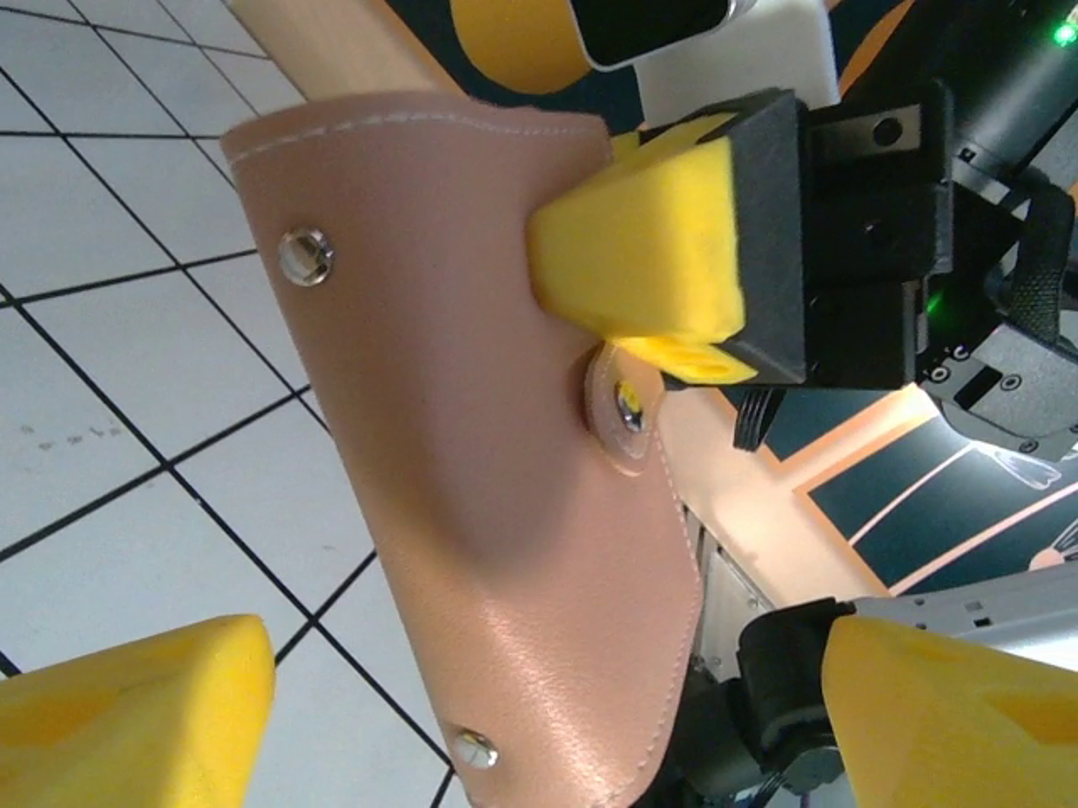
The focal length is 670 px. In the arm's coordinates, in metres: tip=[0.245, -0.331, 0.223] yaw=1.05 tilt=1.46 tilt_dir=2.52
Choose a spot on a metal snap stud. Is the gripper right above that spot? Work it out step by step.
Metal snap stud: at (305, 251)
Going straight down, the gripper lands at: (545, 650)
Gap right in the image ~ -0.057 m
Gap up in the image ~ 0.016 m
Image right, in the arm's axes = (cos(yaw), sin(yaw)) = (cos(1.05), sin(1.05)) = (0.498, 0.867)
Image up, in the arm's axes = (-sin(yaw), cos(yaw)) = (-0.867, 0.498)
Move = gap right * image right + gap up * image up = -0.057 * (0.498, 0.867) + 0.016 * (-0.867, 0.498) = (-0.042, -0.041) m
New position = tip + move = (0.245, -0.331) + (-0.042, -0.041) = (0.203, -0.372) m
Distance to move = sqrt((-0.042)**2 + (-0.041)**2) = 0.059 m
Lined up (within 0.02 m)? 0.059 >= 0.02, so no
